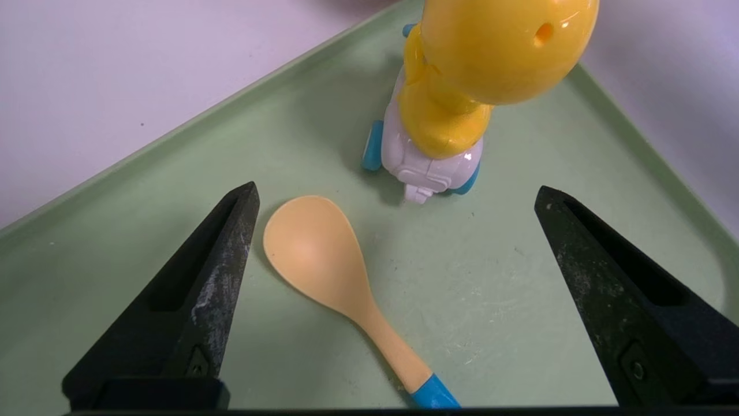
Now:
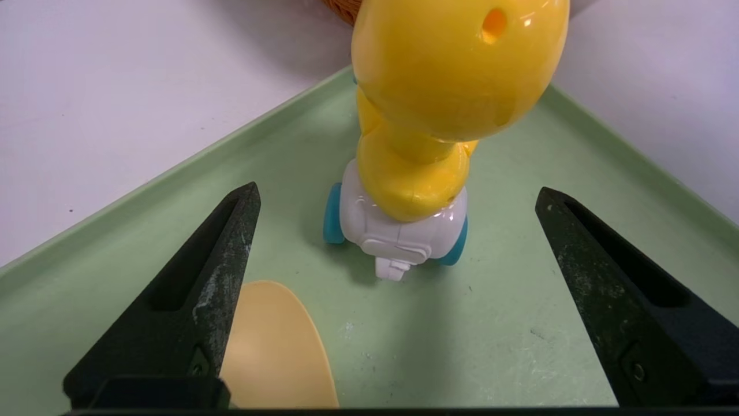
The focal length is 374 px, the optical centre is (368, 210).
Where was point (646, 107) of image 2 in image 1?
[640, 71]
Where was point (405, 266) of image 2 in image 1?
[429, 192]
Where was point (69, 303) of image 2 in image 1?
[155, 203]
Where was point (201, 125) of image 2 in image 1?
[249, 52]
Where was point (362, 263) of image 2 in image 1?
[390, 187]
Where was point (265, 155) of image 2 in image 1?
[309, 86]
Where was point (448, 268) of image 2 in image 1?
[459, 196]
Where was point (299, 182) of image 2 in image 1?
[339, 114]
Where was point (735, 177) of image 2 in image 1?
[696, 141]
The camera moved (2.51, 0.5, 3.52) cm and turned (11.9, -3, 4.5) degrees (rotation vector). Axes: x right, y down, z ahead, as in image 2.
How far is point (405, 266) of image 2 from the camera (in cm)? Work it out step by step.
In image 1: (429, 192)
Lens distortion: small
Without the rotation = (429, 192) rotated by (-11.9, 3, -4.5) degrees = (452, 265)
Parallax in x = 452 − 405 = 47 px
Pixels from centre = 452 − 368 = 84 px
Depth = (focal length × move right − pixels from centre × move ahead) ÷ parallax = (374 × 2.51 − 84 × 3.52) ÷ 47 = (938.74 − 295.68) ÷ 47 = 643.06 ÷ 47 = 13.7 cm
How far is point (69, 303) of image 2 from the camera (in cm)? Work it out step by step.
In image 1: (155, 203)
Lens distortion: small
Without the rotation = (155, 203) rotated by (-11.9, 3, -4.5) degrees = (179, 297)
Parallax in x = 179 − 69 = 110 px
Pixels from centre = 179 − 368 = -189 px
Depth = (focal length × move right − pixels from centre × move ahead) ÷ parallax = (374 × 2.51 − (-189) × 3.52) ÷ 110 = (938.74 − (-665.28)) ÷ 110 = 1604.02 ÷ 110 = 14.6 cm
